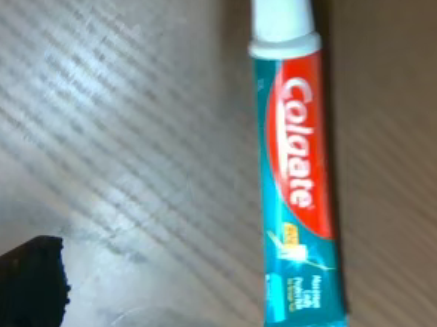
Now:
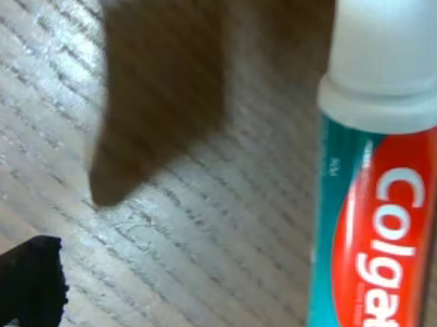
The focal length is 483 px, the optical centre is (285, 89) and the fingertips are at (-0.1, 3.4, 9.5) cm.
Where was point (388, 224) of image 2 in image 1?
[294, 113]
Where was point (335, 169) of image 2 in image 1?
[262, 85]
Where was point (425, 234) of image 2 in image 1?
[319, 115]
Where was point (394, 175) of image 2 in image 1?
[293, 82]
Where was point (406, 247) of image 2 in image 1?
[307, 128]
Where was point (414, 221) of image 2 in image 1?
[308, 110]
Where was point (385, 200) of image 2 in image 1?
[291, 98]
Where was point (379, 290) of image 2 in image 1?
[297, 158]
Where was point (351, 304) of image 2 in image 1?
[282, 170]
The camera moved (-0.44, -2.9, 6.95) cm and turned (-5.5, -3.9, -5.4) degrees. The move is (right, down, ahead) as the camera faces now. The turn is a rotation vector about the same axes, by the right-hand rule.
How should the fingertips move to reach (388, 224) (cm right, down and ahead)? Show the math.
Same point in image 1: (294, 113)
Lens distortion: small
Corrected for the turn = (294, 113) rotated by (5.5, 3.9, 5.4) degrees = (327, 69)
Disparity in y = 69 − 224 = -155 px
Pixels from centre = 69 − 89 = -20 px
Depth = (focal length × move down − pixels from centre × move ahead) ÷ disparity = (483 × (-2.9) − (-20) × 6.95) ÷ (-155) = (-1400.7 − (-139)) ÷ (-155) = -1261.7 ÷ (-155) = 8.1 cm
Right of the camera = (x − centre x) × depth ÷ focal length = (388 − 285) × 8.1 ÷ 483 = 1.7 cm
Down from the camera = (y − centre y) × depth ÷ focal length = (224 − 89) × 8.1 ÷ 483 = 2.3 cm
Offset = (right, down, depth) − fingertips = (1.7, 2.3, 8.1) − (-0.1, 3.4, 9.5) = (1.8, -1.1, -1.4) cm
Would the fingertips close on that exact spot? maybe
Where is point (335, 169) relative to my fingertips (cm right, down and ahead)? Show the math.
Same point in image 1: (262, 85)
Lens distortion: small
Corrected for the turn = (262, 85) rotated by (5.5, 3.9, 5.4) degrees = (298, 38)
Disparity in y = 38 − 169 = -131 px
Pixels from centre = 38 − 89 = -51 px
Depth = (focal length × move down − pixels from centre × move ahead) ÷ disparity = (483 × (-2.9) − (-51) × 6.95) ÷ (-131) = (-1400.7 − (-354.45)) ÷ (-131) = -1046.25 ÷ (-131) = 8.0 cm
Right of the camera = (x − centre x) × depth ÷ focal length = (335 − 285) × 8.0 ÷ 483 = 0.8 cm
Down from the camera = (y − centre y) × depth ÷ focal length = (169 − 89) × 8.0 ÷ 483 = 1.3 cm
Offset = (right, down, depth) − fingertips = (0.8, 1.3, 8.0) − (-0.1, 3.4, 9.5) = (0.9, -2.1, -1.5) cm
Would the fingertips close on that exact spot? no
